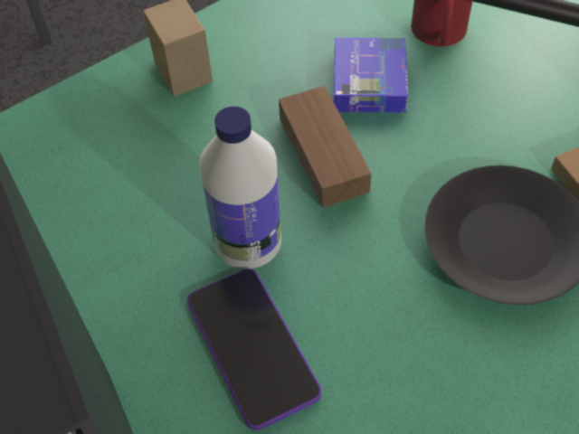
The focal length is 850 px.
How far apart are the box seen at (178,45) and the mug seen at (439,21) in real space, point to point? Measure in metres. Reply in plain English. Around 0.296 meters, point to point.
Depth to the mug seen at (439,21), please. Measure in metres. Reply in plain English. The camera is 0.963 meters from the mug seen at (439,21).
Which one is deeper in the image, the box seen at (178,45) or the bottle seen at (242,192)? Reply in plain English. Probably the box.
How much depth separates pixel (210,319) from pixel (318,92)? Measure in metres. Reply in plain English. 0.124 meters.
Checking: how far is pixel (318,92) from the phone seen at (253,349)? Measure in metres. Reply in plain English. Estimated: 0.299 meters.
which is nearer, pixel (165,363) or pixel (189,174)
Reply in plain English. That's pixel (165,363).
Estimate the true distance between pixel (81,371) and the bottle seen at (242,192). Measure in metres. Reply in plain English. That's roughly 0.340 meters.
